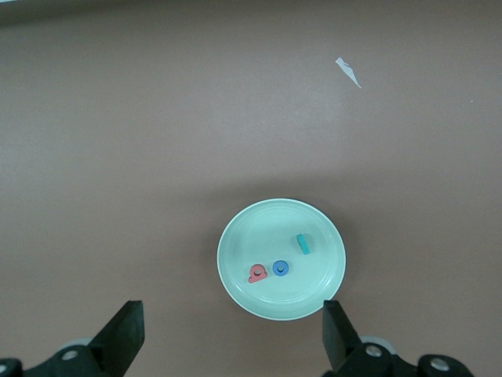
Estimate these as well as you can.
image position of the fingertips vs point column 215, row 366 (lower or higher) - higher
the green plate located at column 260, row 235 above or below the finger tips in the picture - above
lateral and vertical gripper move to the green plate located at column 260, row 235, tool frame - right 2 cm; down 4 cm
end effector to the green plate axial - 32 cm
